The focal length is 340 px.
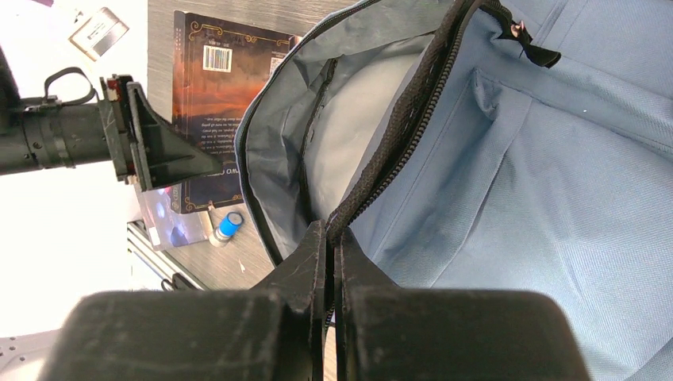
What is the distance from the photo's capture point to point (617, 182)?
22.1 cm

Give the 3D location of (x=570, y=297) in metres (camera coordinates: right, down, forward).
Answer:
(0.162, 0.074, 0.238)

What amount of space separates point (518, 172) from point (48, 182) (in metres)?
0.798

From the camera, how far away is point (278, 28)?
1.422 ft

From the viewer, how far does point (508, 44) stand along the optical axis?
10.10 inches

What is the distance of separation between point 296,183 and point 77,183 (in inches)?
21.98

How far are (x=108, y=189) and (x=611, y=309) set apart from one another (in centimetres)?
86.7

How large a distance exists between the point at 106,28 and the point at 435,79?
0.313 m

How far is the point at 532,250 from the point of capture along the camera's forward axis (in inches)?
9.78

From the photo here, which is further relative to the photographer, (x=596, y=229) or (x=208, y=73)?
(x=208, y=73)

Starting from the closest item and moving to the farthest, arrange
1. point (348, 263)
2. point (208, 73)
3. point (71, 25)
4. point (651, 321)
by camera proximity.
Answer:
1. point (348, 263)
2. point (651, 321)
3. point (71, 25)
4. point (208, 73)

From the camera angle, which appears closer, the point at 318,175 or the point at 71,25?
the point at 71,25

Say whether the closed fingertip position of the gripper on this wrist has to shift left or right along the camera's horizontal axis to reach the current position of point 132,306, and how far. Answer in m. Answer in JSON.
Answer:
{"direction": "left", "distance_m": 0.017}

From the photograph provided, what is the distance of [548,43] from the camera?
254 mm

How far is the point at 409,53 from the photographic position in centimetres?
32.4

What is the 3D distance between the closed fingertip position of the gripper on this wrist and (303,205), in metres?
0.273

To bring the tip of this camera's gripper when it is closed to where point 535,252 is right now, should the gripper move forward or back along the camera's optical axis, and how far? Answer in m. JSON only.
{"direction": "forward", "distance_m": 0.098}

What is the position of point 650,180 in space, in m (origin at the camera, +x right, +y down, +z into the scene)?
(0.196, -0.007, 0.213)

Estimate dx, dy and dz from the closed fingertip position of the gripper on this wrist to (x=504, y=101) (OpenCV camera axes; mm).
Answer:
(129, -86, 110)

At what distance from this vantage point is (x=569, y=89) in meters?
0.241

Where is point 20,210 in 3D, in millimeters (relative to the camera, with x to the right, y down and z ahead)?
(-597, 36, 637)

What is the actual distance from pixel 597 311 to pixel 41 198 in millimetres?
863

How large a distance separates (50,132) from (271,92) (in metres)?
0.196

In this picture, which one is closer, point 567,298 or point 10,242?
point 567,298

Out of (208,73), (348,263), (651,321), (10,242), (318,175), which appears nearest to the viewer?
(348,263)

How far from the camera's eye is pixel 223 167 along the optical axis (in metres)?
0.391

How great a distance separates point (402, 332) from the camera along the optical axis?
3.2 centimetres
